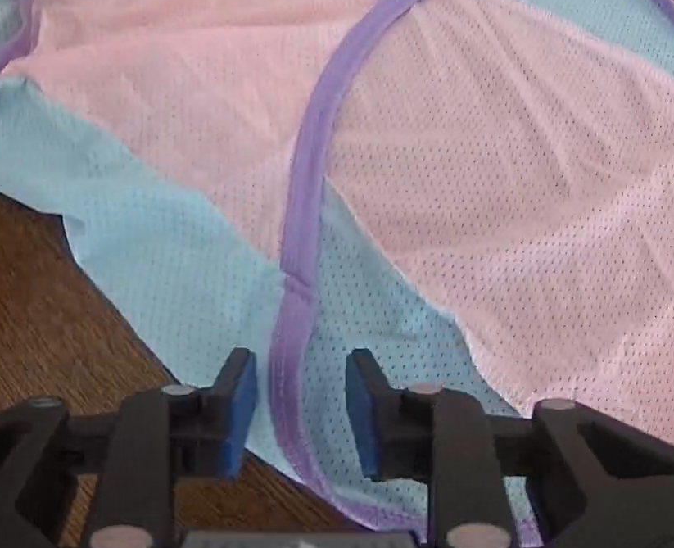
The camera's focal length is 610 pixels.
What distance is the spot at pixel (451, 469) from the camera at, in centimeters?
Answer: ~8 centimeters
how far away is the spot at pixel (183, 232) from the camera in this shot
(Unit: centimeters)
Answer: ~20 centimeters
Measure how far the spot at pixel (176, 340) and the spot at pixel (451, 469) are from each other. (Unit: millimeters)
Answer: ~123 millimeters
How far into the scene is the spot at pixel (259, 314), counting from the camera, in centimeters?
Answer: ~18 centimeters
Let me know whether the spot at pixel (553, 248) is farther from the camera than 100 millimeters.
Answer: yes
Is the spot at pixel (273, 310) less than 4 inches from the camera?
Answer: no
